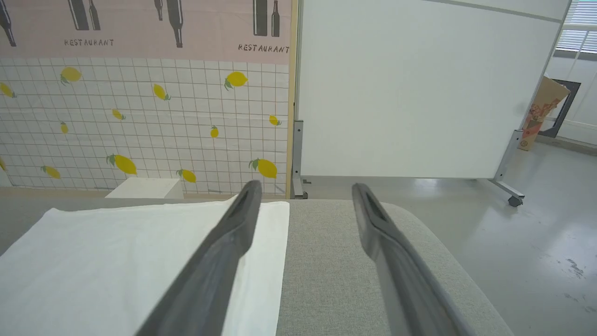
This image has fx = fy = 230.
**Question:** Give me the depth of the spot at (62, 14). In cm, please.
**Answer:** 69.9 cm

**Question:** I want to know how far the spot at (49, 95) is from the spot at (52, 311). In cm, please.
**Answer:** 96.6 cm

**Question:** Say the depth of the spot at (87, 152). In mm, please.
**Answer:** 921 mm

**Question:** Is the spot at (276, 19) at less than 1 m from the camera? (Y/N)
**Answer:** Y

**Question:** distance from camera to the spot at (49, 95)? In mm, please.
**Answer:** 810 mm

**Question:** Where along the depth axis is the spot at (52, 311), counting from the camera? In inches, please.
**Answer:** 9.7 in

